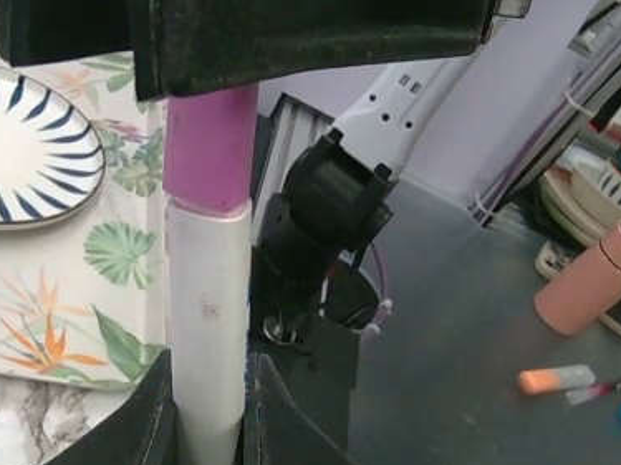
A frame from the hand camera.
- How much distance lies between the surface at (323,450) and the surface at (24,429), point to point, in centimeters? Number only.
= 36.5
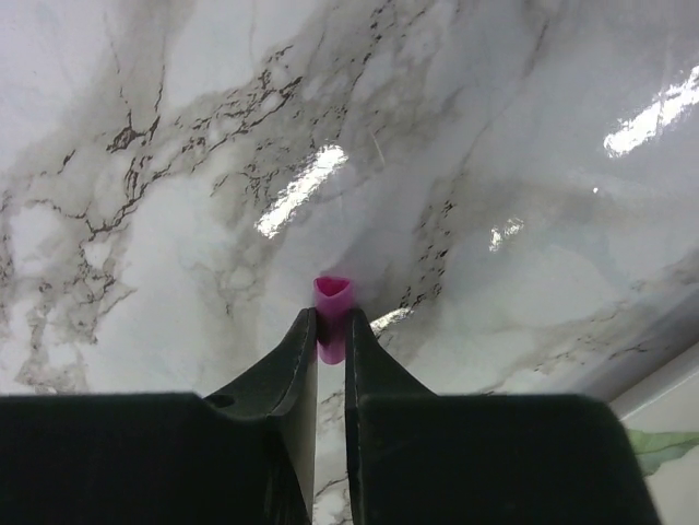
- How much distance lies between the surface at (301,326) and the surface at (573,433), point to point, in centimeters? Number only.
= 9.5
